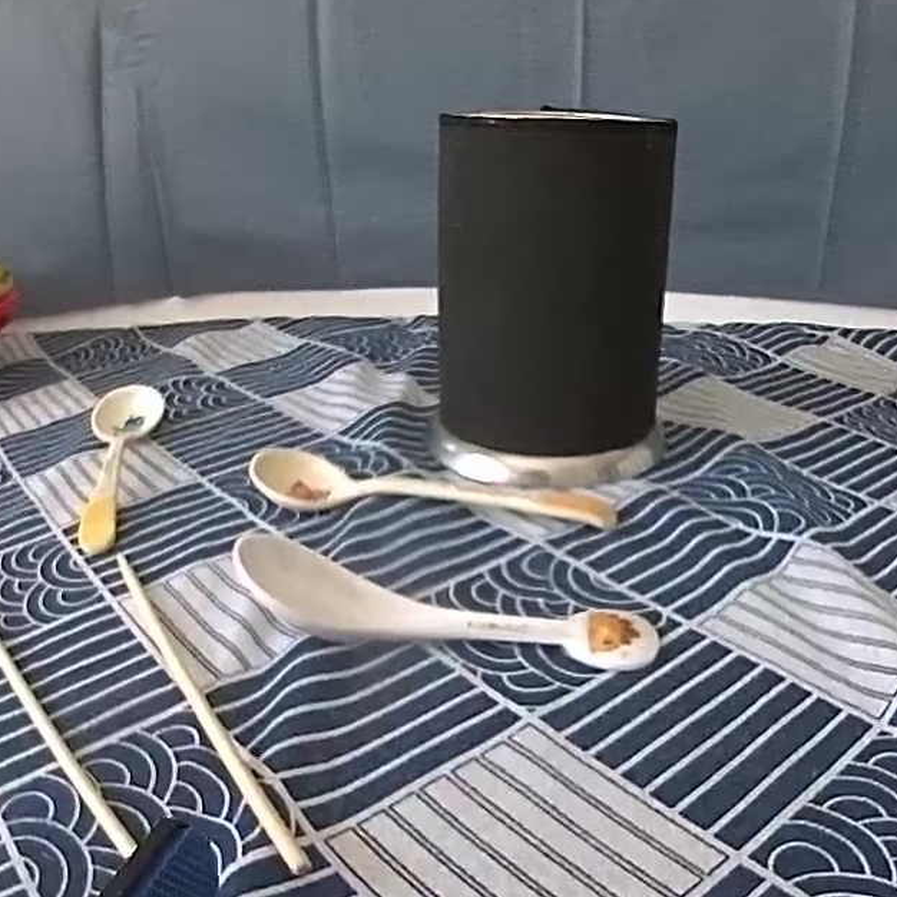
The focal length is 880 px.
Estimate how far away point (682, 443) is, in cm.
43.6
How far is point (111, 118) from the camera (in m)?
0.59
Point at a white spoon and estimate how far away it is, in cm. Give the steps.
Pixel: (313, 592)
Edge pixels: (236, 571), (647, 663)
Apparent size = sqrt((647 - 236)^2 + (663 - 571)^2) = 421 px
True size ≈ 13.3 cm
Depth = focal length * true size / apparent size = 880 * 13.3 / 421 = 27.8 cm
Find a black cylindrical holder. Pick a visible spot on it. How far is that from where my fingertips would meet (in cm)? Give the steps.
Where the fingertips would meet: pixel (566, 824), depth ≈ 12.9 cm
Black cylindrical holder: pixel (550, 204), depth ≈ 33.1 cm
Ahead = object depth - fingertip depth = 33.1 - 12.9 = 20.2 cm
Right of the fingertips ≈ -0.4 cm
Down from the fingertips ≈ -18.7 cm
Distance = sqrt(ahead^2 + right^2 + down^2) = sqrt(20.2^2 + (-0.4)^2 + (-18.7)^2) = 27.5 cm
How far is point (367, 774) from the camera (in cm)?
23.3
